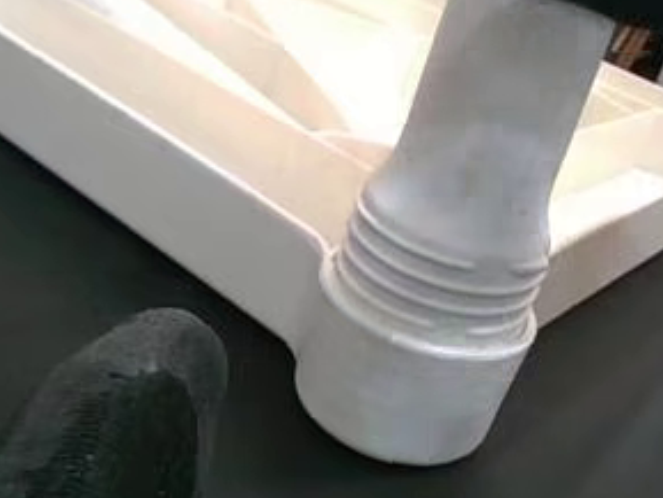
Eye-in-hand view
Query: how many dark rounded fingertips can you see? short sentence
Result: There is one dark rounded fingertip in view.
Query: Which object, the point at (542, 228) or the point at (134, 99), has more distance to the camera?
Result: The point at (134, 99) is deeper.
Query: Guess how far the point at (184, 343) is from the lens. Use cm.
Result: The depth is 9.7 centimeters.
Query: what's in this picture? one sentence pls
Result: A white plastic leg with a ridged end sits in the round corner socket of a white plastic frame on a dark surface, with a dark rounded tip at lower left.
Query: How far away does the socket at (430, 352) sit from the point where this was shot? Use cm.
Result: About 19.2 centimeters from the camera.
Query: Given the point at (476, 306) and the point at (35, 407), return the one farther from the camera.
Result: Farther: the point at (476, 306)
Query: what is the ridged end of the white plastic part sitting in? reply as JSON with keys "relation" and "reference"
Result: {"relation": "in", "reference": "round corner socket of the white frame"}
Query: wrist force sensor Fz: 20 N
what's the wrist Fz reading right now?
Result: 20 N
